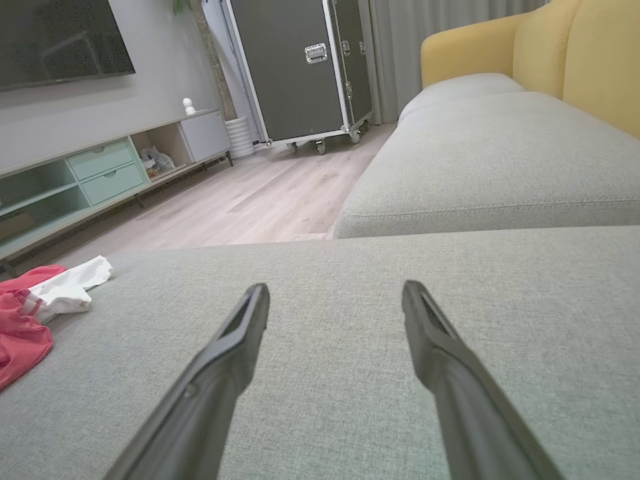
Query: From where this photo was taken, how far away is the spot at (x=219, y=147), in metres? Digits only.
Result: 2.902
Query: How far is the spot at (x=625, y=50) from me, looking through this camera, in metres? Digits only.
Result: 0.732
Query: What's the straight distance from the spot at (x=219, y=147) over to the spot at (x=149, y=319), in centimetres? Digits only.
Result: 281.6
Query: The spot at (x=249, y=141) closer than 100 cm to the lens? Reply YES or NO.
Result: NO
